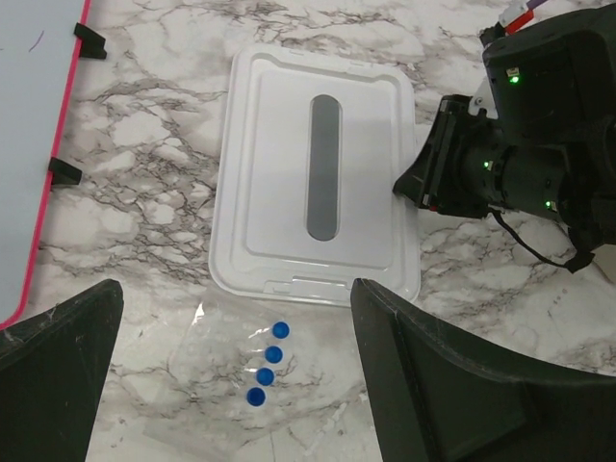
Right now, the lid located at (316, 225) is twenty-nine centimetres from the gripper tips.
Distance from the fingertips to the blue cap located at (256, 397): twenty-six centimetres.
